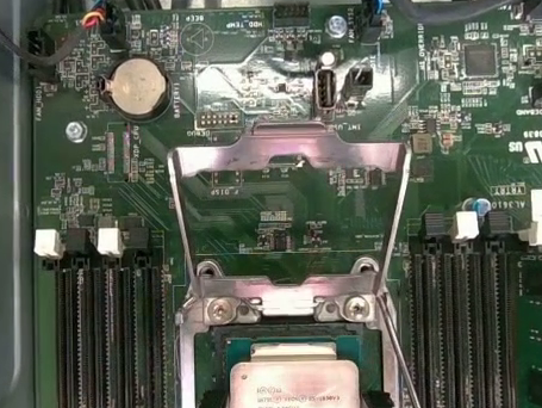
Q1. For the log: distance between the cpu cover at (293, 154) and the surface at (467, 314)? Use centimetres.
A1. 8 centimetres

Q2. Work out how far the green motherboard at (281, 78) is from the camera's viewpoint. Use centimetres.
A2. 17 centimetres

Q3. how far away is the cpu cover at (293, 154) from the camera in this shot
Use centimetres.
A3. 17 centimetres

Q4. How far into the scene is the surface at (350, 371), counting from the camera? Use centimetres.
A4. 15 centimetres

